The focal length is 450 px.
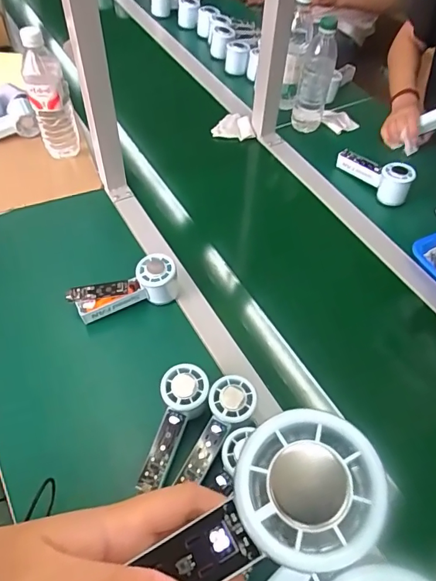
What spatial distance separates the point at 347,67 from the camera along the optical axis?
1034 millimetres

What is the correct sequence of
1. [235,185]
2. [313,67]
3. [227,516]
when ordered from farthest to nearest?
[235,185]
[313,67]
[227,516]

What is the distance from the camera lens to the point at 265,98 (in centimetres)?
87.3

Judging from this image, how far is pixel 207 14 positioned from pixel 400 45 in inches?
18.72

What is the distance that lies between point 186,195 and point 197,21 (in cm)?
48.8

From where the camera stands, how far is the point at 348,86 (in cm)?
109.8

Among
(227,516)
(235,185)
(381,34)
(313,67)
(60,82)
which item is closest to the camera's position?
(227,516)

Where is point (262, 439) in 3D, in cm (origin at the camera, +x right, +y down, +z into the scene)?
(1.8, 6.1, 18.3)

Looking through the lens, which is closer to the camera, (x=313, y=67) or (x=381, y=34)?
(x=313, y=67)

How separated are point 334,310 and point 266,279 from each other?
0.666 feet

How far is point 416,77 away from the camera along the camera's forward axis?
1097 mm

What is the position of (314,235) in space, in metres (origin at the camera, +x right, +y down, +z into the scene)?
(0.244, -0.139, 1.141)

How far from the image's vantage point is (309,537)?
0.566 ft

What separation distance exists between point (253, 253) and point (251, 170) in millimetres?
299

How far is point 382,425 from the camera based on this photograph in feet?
2.491

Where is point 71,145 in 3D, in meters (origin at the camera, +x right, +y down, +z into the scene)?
(-0.273, -0.271, 0.842)

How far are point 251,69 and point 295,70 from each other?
178 millimetres

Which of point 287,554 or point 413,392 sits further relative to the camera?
point 413,392

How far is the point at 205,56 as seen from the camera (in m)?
1.174

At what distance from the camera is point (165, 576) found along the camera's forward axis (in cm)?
17.6

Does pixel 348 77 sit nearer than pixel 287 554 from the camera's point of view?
No

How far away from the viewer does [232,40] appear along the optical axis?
105.9 centimetres

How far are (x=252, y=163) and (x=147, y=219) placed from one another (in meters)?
0.280
